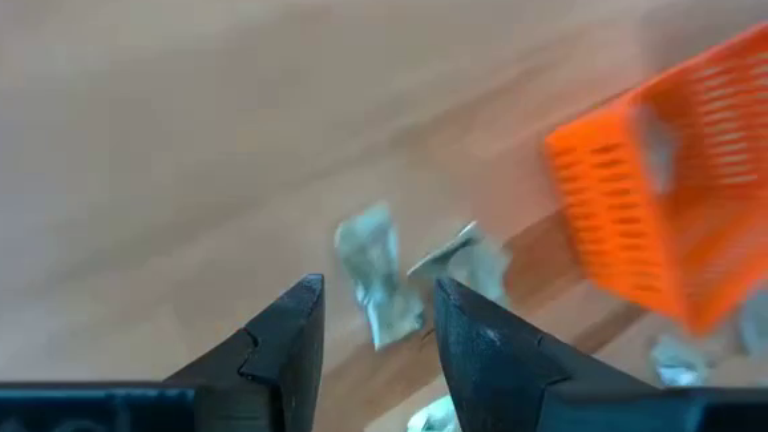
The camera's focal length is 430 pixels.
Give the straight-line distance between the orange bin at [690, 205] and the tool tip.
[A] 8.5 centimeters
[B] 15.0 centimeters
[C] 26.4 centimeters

C

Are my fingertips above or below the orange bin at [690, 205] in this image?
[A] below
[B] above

A

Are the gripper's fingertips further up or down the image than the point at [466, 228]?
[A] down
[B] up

A

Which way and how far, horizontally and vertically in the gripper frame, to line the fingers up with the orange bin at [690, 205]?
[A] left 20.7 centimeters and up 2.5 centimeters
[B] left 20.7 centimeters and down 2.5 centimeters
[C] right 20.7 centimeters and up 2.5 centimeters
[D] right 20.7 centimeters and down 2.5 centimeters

D

